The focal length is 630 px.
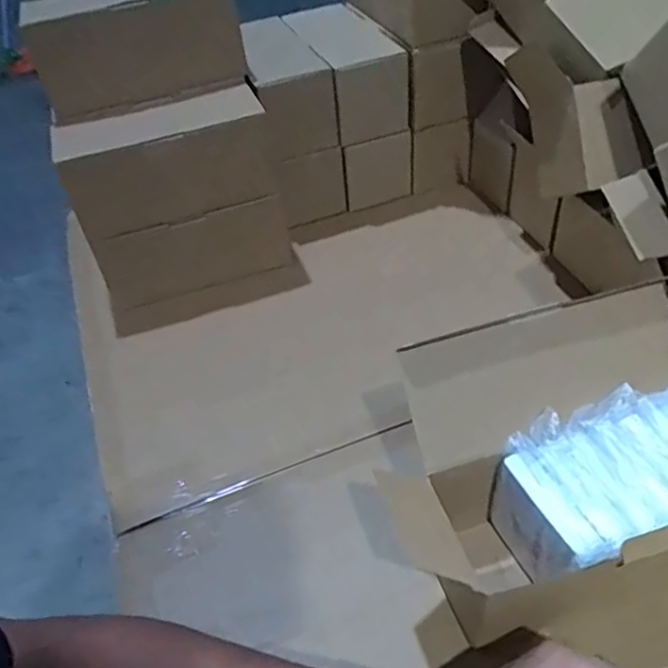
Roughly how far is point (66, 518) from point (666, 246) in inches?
53.67

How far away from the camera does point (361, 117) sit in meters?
0.745

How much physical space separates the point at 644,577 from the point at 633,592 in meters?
0.015

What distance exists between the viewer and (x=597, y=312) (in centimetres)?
45.0

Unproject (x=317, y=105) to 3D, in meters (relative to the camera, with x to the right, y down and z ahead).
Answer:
(-0.019, -0.259, 0.711)

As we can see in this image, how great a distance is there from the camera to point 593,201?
2.031 feet

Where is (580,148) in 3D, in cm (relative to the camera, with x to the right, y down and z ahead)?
(23.7, -17.8, 60.1)

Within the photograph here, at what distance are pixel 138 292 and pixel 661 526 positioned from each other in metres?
0.568

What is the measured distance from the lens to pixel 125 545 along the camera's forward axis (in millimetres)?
518

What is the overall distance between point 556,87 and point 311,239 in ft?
1.177

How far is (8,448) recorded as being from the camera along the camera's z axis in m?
1.480

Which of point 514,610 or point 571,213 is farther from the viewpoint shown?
point 571,213

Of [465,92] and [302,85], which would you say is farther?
[465,92]

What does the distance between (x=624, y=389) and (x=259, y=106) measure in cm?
43.7

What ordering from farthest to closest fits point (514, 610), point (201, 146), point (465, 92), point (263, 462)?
1. point (465, 92)
2. point (201, 146)
3. point (263, 462)
4. point (514, 610)

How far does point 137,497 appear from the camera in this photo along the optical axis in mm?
539

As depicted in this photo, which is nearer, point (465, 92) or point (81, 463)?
point (465, 92)

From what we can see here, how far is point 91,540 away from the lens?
1.413 m

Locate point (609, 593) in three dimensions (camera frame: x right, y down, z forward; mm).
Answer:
(200, 189, 454)

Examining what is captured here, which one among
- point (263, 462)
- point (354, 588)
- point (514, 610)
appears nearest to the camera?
point (514, 610)

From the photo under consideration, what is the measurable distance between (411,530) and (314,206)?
44.4 cm

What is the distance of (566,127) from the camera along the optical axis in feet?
1.949

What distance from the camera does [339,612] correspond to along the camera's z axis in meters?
0.474
